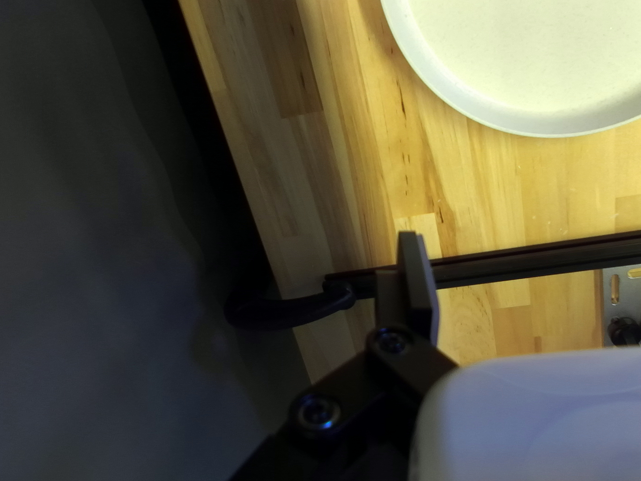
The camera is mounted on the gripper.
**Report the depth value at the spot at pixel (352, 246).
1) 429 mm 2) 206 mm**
1) 429 mm

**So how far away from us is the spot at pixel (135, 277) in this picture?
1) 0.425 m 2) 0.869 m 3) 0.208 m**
1) 0.425 m

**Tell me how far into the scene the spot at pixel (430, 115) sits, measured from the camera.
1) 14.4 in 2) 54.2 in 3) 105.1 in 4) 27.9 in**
1) 14.4 in

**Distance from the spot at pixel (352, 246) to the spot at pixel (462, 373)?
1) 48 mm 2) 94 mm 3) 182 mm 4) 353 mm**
4) 353 mm

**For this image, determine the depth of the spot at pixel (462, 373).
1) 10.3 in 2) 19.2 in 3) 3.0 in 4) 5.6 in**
3) 3.0 in

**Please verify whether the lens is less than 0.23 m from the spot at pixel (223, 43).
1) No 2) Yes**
1) No

